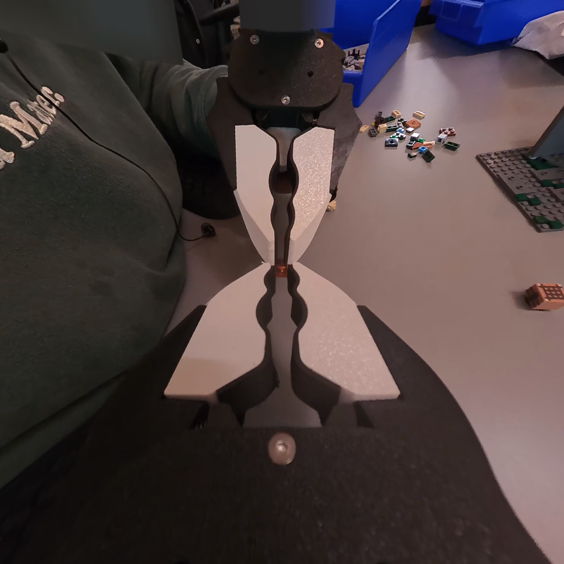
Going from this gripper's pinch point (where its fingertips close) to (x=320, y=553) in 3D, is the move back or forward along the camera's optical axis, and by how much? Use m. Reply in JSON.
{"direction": "back", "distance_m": 0.107}

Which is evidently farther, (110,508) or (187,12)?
(187,12)

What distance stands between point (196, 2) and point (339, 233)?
1468 mm

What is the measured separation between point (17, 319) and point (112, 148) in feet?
0.504

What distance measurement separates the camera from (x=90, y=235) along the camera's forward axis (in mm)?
166

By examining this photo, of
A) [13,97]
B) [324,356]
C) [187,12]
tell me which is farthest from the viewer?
[187,12]

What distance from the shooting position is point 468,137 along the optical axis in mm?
313

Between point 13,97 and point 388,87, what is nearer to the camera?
point 13,97

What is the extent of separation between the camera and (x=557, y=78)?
1.162ft

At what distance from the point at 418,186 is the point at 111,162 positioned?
0.309 m

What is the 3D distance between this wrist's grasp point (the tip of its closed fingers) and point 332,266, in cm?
10.6

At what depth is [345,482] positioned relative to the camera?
0.045 metres

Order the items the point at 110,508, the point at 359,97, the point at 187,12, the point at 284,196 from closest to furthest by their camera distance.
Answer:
the point at 110,508
the point at 284,196
the point at 359,97
the point at 187,12

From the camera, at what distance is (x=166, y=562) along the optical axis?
36mm

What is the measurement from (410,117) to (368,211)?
8.49 inches

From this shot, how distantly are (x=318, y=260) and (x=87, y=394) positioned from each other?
0.712 feet

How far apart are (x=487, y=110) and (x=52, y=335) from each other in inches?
21.61

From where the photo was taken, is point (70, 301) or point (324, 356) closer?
point (324, 356)

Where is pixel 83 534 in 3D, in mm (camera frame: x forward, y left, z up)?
(39, 33, -42)

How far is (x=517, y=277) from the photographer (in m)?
0.203

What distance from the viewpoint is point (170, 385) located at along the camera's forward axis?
65mm

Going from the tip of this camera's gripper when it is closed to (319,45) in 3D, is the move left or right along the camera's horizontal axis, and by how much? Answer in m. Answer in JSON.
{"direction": "right", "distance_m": 0.023}

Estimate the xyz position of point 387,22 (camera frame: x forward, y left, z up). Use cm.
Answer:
(33.8, -15.0, 37.0)

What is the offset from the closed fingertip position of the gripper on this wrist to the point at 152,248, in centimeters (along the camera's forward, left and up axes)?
(6.8, 11.6, 2.2)

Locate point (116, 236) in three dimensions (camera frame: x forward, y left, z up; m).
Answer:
(0.183, 0.128, 0.035)

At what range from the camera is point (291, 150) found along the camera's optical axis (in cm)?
15.0

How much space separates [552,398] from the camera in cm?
15.6
